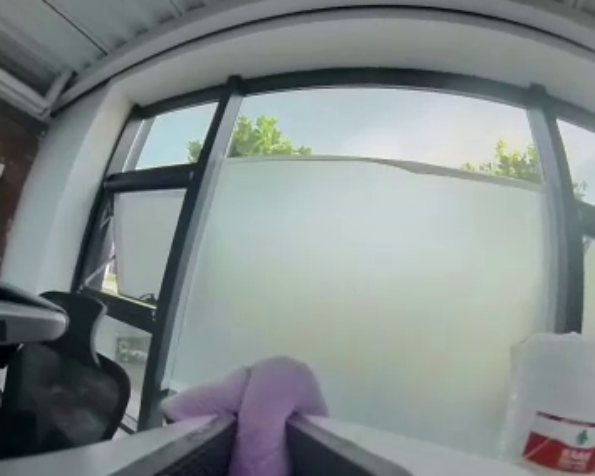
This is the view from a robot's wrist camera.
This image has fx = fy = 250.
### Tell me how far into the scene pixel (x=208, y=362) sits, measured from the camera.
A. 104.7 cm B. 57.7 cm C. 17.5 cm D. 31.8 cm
A

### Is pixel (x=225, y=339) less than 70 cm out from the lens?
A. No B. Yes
A

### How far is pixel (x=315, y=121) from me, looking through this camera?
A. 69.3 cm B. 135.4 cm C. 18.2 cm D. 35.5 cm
B

